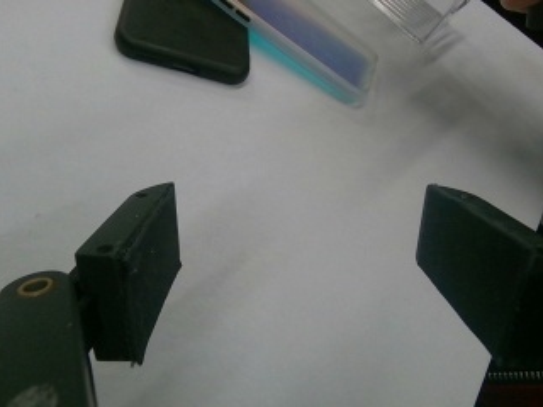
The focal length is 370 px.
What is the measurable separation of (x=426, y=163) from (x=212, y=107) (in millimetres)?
153

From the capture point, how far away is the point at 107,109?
0.178m

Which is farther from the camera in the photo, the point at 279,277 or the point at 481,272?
the point at 279,277

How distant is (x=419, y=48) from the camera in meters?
0.348

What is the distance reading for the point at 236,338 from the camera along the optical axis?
14.7 centimetres

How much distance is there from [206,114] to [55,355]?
0.168 meters

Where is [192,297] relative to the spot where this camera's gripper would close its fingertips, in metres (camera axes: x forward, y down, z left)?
(0.037, 0.036, 0.039)

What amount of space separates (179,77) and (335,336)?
160 mm

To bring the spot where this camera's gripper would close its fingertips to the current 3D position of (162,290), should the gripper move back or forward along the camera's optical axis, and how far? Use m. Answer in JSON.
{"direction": "back", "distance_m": 0.027}

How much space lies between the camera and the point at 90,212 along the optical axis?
5.87 inches

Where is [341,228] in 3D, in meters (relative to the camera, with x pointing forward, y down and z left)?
(0.199, 0.013, -0.038)

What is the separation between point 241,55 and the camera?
0.224 m

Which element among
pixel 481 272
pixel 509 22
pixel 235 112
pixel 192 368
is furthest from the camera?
pixel 509 22

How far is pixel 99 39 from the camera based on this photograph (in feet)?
0.652

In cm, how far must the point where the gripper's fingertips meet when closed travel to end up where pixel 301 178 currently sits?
9.5

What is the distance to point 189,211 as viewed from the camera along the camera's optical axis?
0.551 feet

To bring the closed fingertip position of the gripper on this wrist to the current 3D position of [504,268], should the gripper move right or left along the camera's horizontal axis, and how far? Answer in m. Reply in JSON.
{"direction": "right", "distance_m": 0.040}

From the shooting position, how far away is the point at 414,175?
0.809 ft

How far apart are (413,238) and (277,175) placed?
8.8cm

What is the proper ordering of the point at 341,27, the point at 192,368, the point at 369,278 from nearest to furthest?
1. the point at 192,368
2. the point at 369,278
3. the point at 341,27

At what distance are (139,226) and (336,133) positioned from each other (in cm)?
18.3

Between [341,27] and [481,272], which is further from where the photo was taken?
[341,27]

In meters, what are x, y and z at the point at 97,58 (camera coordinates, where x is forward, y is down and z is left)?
(0.192, -0.077, 0.092)

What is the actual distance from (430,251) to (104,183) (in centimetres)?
13.1

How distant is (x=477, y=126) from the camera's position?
1.031 feet

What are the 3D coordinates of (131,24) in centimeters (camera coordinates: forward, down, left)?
(20.0, -9.9, 7.7)

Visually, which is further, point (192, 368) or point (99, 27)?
point (99, 27)
